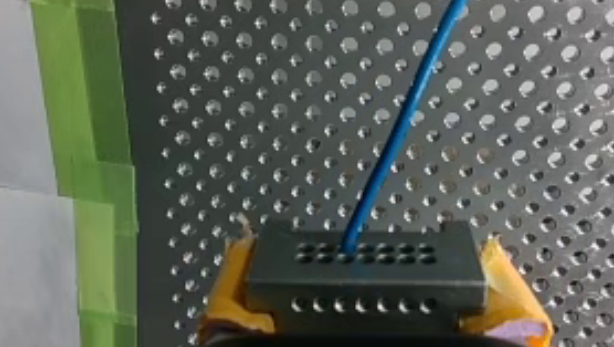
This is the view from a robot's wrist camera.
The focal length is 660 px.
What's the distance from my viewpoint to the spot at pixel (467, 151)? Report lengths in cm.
37.8
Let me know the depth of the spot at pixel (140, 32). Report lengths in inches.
15.3
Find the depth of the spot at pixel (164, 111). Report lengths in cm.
40.3
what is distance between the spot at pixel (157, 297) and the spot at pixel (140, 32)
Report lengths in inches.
6.8
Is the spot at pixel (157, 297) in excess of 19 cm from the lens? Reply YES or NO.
YES
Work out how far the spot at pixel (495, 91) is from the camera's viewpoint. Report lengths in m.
0.363
